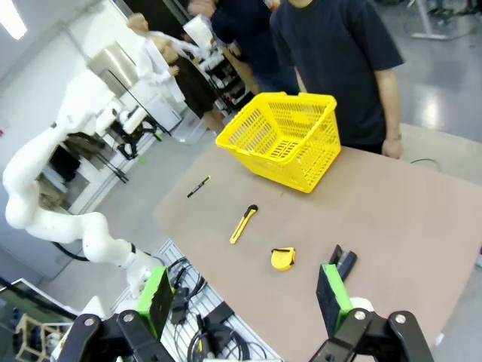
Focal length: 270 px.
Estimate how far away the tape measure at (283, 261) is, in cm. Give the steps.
Real size ≈ 6.2 cm
Edge pixels: (283, 247), (283, 271)
Apparent size = 271 − 247 = 24 px
Distance = focal length × real size ÷ apparent size = 270 × 6.2 ÷ 24 = 69.8 cm
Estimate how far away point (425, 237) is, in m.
0.51
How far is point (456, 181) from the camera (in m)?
0.53
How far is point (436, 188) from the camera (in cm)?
56.1
